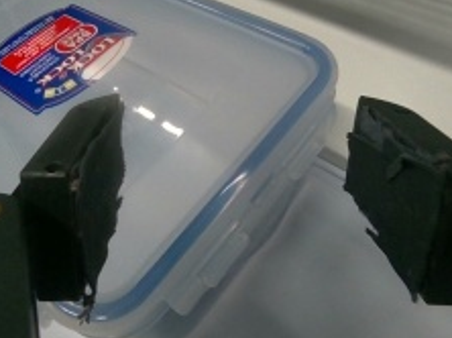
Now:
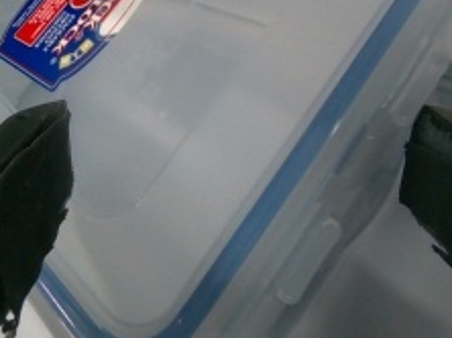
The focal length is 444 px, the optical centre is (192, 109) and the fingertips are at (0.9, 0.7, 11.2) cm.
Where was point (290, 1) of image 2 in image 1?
[228, 85]
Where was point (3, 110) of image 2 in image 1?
out of view
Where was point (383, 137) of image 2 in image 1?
[282, 184]
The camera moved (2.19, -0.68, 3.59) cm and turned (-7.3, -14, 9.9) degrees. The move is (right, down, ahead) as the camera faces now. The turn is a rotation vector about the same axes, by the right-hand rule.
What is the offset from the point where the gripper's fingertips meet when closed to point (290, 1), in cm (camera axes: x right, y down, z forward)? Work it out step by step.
In image 1: (228, 85)
Lens distortion: small
Without the rotation = (228, 85) rotated by (7.3, 14, -9.9) degrees = (333, 9)
Disparity in x = 333 - 290 = 43 px
Pixels from centre = 333 - 192 = 141 px
Depth = (focal length * move right - pixels from centre * move ahead) / disparity = (444 * 2.19 - 141 * 3.59) / 43 = (972.36 - 506.19) / 43 = 466.17 / 43 = 10.8 cm
Right of the camera = (x - centre x) * depth / focal length = (290 - 192) * 10.8 / 444 = 2.4 cm
Down from the camera = (y - centre y) * depth / focal length = (1 - 109) * 10.8 / 444 = -2.6 cm
From the fingertips = (right, down, depth) - fingertips = (2.4, -2.6, 10.8) - (0.9, 0.7, 11.2) = (1.5, -3.3, -0.4) cm
If I closed now, would that point be between the fingertips? no
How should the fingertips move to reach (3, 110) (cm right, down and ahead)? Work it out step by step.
In image 1: out of view, so can't triangulate
Depth by eye ~ 11.8 cm
Right of the camera = (x - centre x) * depth / focal length = (3 - 192) * 11.8 / 444 = -5.0 cm
Down from the camera = (y - centre y) * depth / focal length = (110 - 109) * 11.8 / 444 = 0.0 cm
From the fingertips = (right, down, depth) - fingertips = (-5.0, 0.0, 11.8) - (0.9, 0.7, 11.2) = (-5.9, -0.7, 0.6) cm
If I closed now, would that point be between the fingertips? no
